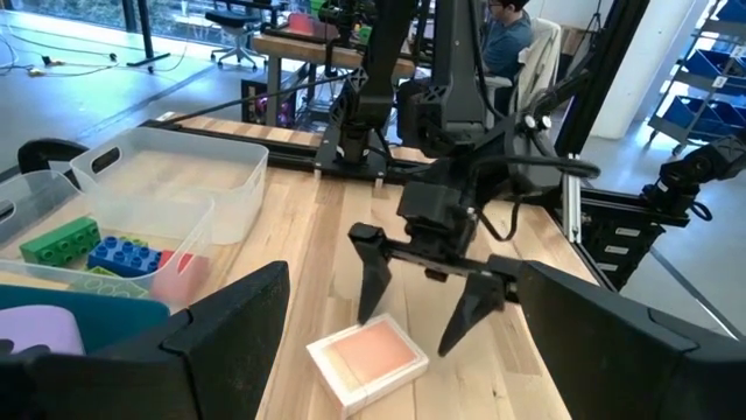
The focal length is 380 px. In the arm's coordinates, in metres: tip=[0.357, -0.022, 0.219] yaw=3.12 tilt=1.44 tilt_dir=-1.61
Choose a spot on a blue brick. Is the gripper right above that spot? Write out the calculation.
Blue brick: at (131, 260)
Going straight down, the gripper lands: below the image
Offset right in the image: about -0.230 m
Offset up in the image: about 0.217 m
Image right, in the arm's axes = (cos(yaw), sin(yaw)) = (cos(3.12), sin(3.12)) = (-1.000, 0.022)
Image up, in the arm's axes = (-sin(yaw), cos(yaw)) = (-0.022, -1.000)
Move = offset right * image right + offset up * image up = -0.230 * (-1.000, 0.022) + 0.217 * (-0.022, -1.000) = (0.225, -0.222) m
New position = tip + move = (0.357, -0.022) + (0.225, -0.222) = (0.582, -0.244) m
Distance to move = sqrt(0.225^2 + (-0.222)^2) = 0.316 m
Lined up (within 0.02 m)? 0.316 >= 0.02, so no
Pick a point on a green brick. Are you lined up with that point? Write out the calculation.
Green brick: at (63, 244)
Going straight down, the gripper lands: below the image
Offset right in the image: about -0.306 m
Offset up in the image: about 0.231 m
Image right, in the arm's axes = (cos(yaw), sin(yaw)) = (cos(3.12), sin(3.12)) = (-1.000, 0.022)
Image up, in the arm's axes = (-sin(yaw), cos(yaw)) = (-0.022, -1.000)
Move = offset right * image right + offset up * image up = -0.306 * (-1.000, 0.022) + 0.231 * (-0.022, -1.000) = (0.301, -0.238) m
New position = tip + move = (0.357, -0.022) + (0.301, -0.238) = (0.658, -0.260) m
Distance to move = sqrt(0.301^2 + (-0.238)^2) = 0.384 m
Lined up (within 0.02 m)? 0.384 >= 0.02, so no
